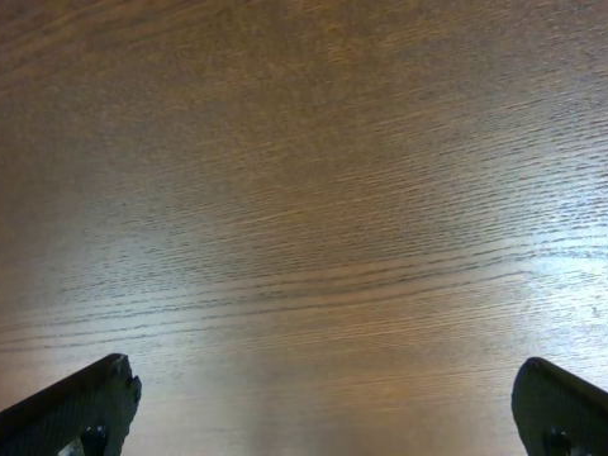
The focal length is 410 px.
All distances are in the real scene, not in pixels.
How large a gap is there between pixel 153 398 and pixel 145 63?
0.250 meters

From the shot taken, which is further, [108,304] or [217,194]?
[108,304]

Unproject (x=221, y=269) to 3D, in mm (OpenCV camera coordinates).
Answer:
(-49, 25, 248)

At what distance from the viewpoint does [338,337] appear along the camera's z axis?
0.265m

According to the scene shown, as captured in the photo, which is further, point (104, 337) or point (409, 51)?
point (104, 337)

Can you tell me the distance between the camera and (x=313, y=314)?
10.12 inches

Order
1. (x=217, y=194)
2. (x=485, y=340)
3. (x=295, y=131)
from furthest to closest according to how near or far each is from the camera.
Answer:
(x=485, y=340) > (x=217, y=194) > (x=295, y=131)

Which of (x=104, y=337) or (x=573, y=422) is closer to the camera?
(x=573, y=422)

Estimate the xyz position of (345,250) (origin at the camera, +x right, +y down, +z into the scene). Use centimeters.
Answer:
(2.3, 1.2, 23.0)

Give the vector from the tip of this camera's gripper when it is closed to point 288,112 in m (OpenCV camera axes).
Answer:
(-0.012, -0.089, 0.099)

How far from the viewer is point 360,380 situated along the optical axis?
28.3cm

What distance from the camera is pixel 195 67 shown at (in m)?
0.190

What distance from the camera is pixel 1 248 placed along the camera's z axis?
264 mm

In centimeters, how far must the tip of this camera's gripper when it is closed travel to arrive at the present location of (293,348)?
18.7

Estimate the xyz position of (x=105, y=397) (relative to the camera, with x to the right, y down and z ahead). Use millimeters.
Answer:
(-40, 34, 85)

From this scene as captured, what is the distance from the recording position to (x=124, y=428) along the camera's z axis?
0.094m

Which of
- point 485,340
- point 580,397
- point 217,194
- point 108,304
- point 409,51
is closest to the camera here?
point 580,397

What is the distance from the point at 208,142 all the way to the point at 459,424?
0.859 feet

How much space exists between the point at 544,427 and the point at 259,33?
173 millimetres

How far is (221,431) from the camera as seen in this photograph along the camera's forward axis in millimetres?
337

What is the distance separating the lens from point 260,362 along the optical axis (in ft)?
0.940

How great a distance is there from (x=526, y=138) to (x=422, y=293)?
0.101 m

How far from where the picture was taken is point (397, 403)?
29.1 centimetres

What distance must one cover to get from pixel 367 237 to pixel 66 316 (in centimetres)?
21.5

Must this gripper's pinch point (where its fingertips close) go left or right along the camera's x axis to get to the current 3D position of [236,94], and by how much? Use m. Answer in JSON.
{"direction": "left", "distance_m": 0.036}

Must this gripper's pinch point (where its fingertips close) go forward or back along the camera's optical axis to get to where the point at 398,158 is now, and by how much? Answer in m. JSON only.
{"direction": "forward", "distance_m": 0.103}

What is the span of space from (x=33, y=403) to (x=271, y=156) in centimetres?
15.4
